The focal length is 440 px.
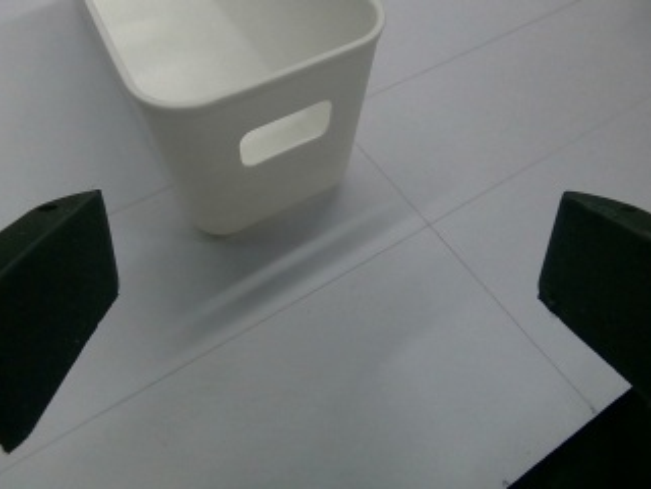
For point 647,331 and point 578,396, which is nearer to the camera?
point 647,331

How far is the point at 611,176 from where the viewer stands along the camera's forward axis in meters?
0.25

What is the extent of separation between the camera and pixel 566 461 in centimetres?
17.9

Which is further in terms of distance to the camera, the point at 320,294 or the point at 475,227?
the point at 475,227

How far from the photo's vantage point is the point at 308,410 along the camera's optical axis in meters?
0.18

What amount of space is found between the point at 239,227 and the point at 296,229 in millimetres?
30

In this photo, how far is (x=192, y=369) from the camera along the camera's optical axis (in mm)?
188

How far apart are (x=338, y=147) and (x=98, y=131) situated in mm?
150

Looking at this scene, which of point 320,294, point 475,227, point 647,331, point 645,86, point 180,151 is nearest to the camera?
point 647,331

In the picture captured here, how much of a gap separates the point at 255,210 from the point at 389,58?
0.16m

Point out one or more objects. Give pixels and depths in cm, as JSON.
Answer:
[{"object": "white bin", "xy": [245, 102], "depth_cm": 14.6}]

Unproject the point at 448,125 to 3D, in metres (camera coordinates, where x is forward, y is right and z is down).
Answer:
(0.266, 0.072, -0.070)

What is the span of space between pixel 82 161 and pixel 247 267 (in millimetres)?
118

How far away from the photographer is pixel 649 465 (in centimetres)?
17.8

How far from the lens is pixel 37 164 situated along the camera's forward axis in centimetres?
23.9

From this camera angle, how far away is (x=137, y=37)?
0.29m

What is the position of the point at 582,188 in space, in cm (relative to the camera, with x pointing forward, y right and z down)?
(24.6, 13.9, -3.0)

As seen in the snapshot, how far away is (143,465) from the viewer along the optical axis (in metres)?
0.17
